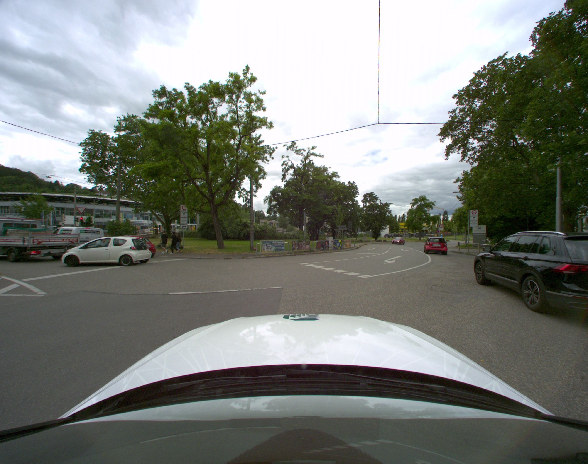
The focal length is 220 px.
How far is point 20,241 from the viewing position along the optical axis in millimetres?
11411

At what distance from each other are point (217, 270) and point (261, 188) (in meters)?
12.6

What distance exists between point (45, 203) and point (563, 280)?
102 m

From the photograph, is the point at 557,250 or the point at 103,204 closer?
the point at 557,250

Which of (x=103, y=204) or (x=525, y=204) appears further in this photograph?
(x=103, y=204)

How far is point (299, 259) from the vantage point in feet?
46.1

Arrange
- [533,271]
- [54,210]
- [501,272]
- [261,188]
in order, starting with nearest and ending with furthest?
[533,271] → [501,272] → [261,188] → [54,210]

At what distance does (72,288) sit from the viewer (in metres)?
6.18

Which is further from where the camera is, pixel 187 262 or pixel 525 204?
pixel 525 204

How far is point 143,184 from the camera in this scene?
29.2 meters

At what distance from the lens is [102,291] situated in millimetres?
5856

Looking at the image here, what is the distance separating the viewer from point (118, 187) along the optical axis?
27.4 metres

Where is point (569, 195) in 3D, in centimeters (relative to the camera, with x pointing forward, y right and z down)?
(1217, 1503, -193)

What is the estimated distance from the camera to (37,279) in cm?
741

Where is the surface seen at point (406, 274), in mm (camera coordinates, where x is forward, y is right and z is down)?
(8227, 4049, 1616)

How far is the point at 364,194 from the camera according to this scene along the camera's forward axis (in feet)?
186

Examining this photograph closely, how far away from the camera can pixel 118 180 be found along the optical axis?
1079 inches

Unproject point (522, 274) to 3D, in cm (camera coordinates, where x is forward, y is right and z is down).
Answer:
(469, 479, 92)

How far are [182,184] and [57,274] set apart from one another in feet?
48.6

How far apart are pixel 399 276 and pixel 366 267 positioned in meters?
2.17

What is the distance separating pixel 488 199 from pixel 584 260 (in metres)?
20.6

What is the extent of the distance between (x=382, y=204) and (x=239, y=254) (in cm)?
4295

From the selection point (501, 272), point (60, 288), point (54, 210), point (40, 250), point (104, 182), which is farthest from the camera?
point (54, 210)
